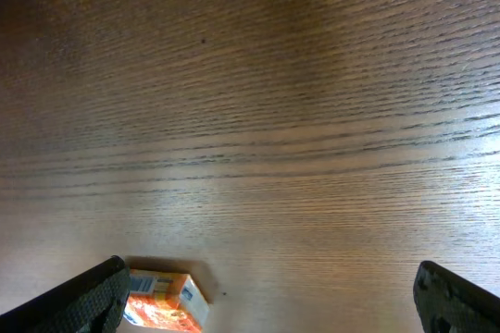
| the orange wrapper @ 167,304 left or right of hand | Left. |
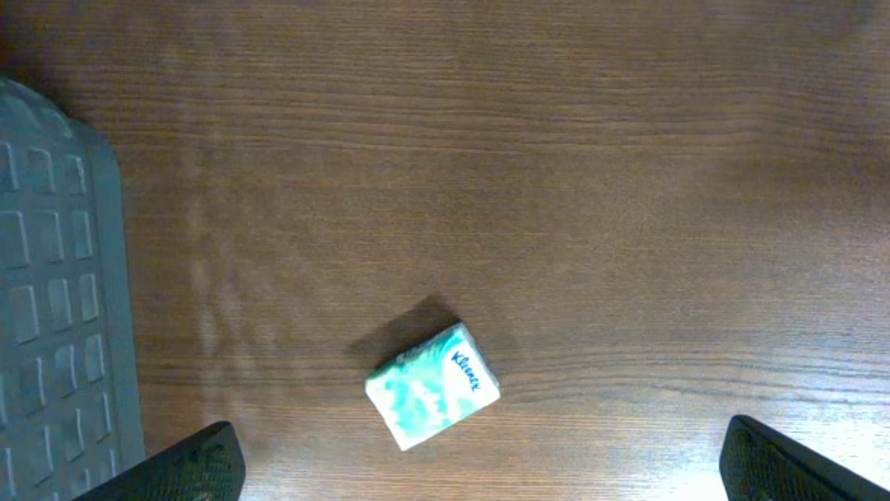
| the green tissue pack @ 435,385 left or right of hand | Left. |
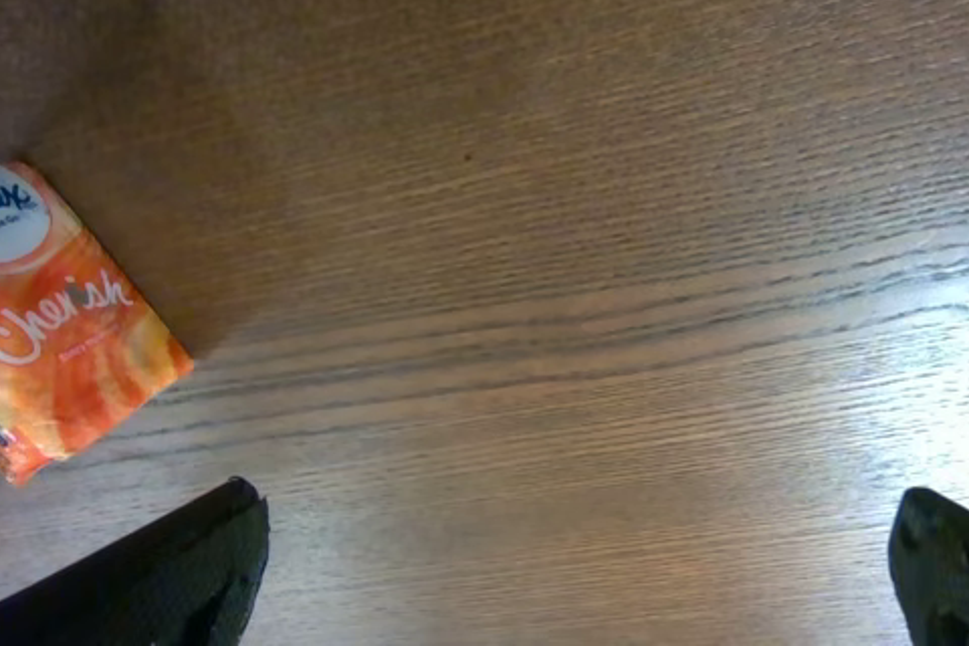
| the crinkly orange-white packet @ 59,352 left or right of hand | Left. |
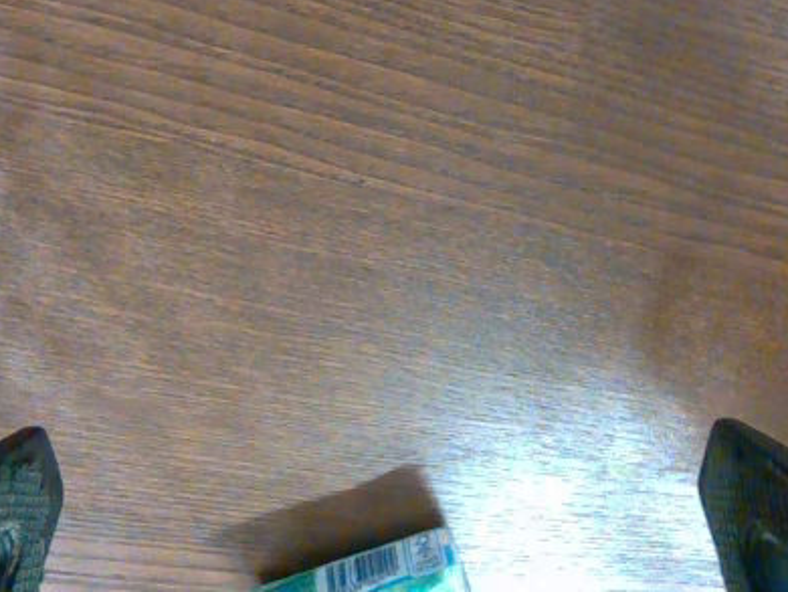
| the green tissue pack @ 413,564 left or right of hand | Right. |
